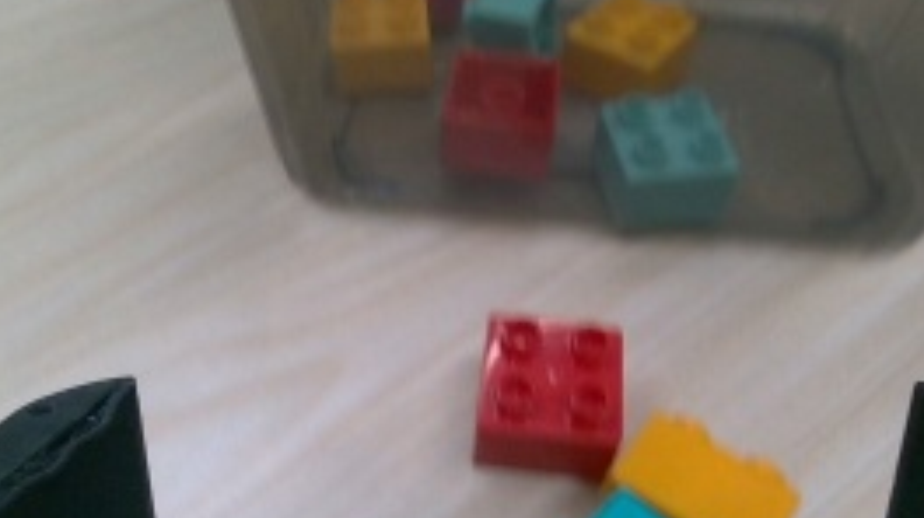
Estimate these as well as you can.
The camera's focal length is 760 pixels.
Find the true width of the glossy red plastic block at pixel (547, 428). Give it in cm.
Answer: 3 cm
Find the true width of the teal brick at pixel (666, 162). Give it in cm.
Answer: 4 cm
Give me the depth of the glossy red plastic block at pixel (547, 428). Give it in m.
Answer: Close to 0.17 m.
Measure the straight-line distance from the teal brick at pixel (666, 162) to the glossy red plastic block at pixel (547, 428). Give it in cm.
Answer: My estimate is 8 cm.
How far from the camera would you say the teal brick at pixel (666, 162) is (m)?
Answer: I'd estimate 0.20 m.
